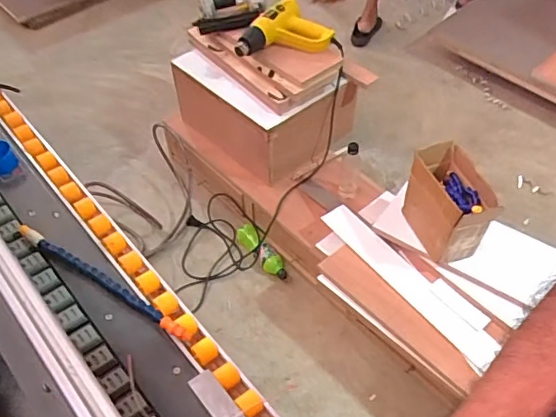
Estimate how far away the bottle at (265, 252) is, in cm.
162.8
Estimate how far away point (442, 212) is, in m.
1.189
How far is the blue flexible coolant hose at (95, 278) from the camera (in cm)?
66.3
